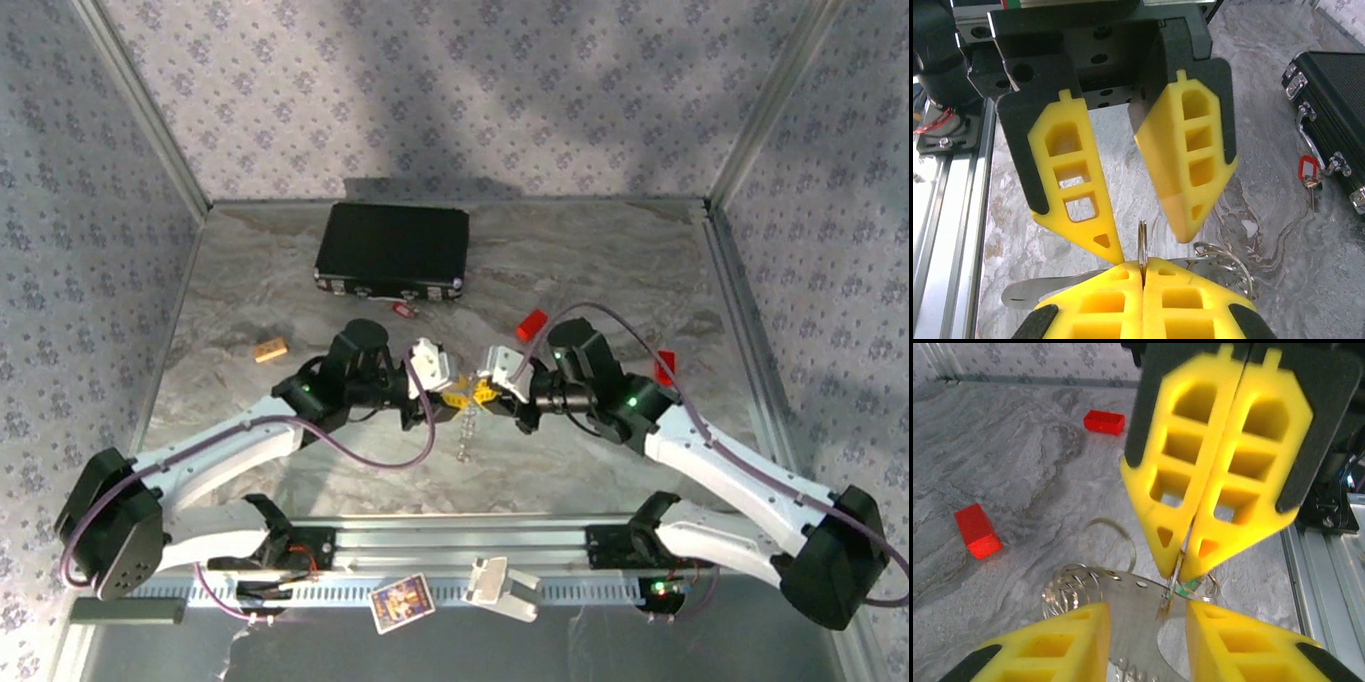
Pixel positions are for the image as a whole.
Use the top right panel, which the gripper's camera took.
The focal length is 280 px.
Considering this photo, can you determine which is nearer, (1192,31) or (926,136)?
(1192,31)

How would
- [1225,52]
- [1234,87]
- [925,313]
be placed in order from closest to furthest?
1. [925,313]
2. [1234,87]
3. [1225,52]

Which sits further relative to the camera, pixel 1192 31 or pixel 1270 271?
pixel 1270 271

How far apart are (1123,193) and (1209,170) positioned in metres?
0.23

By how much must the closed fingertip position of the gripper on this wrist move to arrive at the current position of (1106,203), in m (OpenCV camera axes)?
(-0.013, -0.024, 0.001)

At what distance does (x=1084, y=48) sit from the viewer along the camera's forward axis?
9.7cm

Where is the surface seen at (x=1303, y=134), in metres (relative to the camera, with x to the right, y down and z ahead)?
(0.244, -0.053, 0.408)

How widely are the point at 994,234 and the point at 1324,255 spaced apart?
1.197 feet

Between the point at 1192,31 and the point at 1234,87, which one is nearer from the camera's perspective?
the point at 1192,31

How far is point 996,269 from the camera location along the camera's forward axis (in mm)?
272

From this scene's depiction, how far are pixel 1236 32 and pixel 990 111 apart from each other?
496mm

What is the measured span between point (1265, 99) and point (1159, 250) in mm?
317

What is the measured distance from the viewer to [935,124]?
1.156 ft

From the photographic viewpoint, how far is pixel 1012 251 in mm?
283

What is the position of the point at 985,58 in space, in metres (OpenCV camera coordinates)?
(-0.059, -0.042, 0.103)

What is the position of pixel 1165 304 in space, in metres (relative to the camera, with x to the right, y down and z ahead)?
(0.007, 0.035, 0.072)

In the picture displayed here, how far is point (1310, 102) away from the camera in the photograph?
39.5 centimetres

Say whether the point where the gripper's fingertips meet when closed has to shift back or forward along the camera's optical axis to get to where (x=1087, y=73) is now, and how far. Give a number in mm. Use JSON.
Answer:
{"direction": "forward", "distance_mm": 21}

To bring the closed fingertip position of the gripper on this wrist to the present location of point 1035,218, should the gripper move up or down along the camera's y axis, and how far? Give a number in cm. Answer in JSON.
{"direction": "up", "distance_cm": 2.0}

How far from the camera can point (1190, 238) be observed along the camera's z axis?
0.11m

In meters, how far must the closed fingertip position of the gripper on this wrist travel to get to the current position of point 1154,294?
0.03

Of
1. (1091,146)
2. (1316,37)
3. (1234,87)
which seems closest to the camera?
(1091,146)

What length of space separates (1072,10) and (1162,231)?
25.7cm

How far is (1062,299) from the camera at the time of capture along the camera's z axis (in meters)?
0.07

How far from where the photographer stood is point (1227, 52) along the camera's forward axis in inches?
20.73

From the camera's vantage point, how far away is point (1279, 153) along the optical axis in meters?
0.39
